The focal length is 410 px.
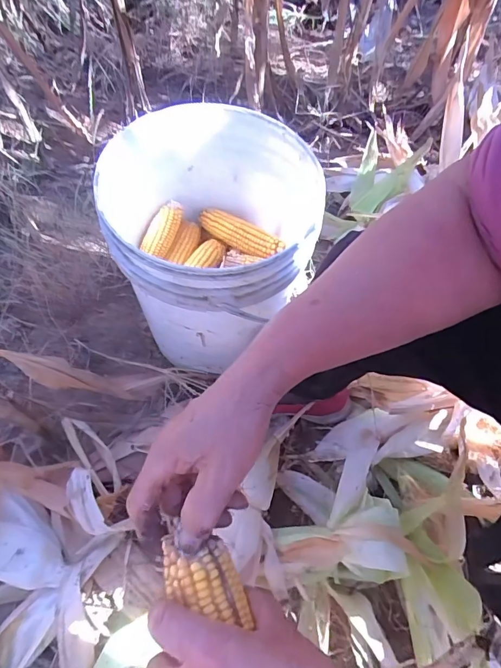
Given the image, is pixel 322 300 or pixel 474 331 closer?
pixel 322 300

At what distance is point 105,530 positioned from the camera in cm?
59.0

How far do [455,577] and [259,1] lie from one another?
1106 mm

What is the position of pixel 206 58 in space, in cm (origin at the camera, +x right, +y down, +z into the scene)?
(-14.2, -88.6, 132.0)

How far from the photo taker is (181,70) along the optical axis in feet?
4.12

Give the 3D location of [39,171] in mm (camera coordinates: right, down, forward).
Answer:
(-549, -425, 1070)

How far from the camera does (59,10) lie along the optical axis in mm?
1274

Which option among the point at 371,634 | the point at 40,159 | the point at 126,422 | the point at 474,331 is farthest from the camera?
the point at 40,159

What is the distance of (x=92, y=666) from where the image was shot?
1.887 ft

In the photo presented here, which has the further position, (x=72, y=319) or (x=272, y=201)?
(x=72, y=319)

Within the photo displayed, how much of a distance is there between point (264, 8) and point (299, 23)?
0.60 meters

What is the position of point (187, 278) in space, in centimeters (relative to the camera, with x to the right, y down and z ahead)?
(-7.4, -6.5, 48.3)

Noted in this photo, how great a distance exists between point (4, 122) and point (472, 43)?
50.28 inches

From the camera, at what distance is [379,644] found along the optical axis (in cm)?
56.3

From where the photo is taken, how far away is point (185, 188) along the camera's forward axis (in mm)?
704

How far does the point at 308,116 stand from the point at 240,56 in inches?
9.59

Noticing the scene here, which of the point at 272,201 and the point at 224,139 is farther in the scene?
the point at 272,201

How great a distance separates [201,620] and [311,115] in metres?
1.17

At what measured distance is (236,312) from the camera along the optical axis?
0.54 metres

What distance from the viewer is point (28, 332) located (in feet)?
2.76

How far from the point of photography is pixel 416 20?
1419 mm

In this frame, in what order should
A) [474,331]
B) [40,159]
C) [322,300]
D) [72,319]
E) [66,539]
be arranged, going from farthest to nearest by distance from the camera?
[40,159] > [72,319] > [66,539] > [474,331] > [322,300]

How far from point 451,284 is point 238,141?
46.1 cm
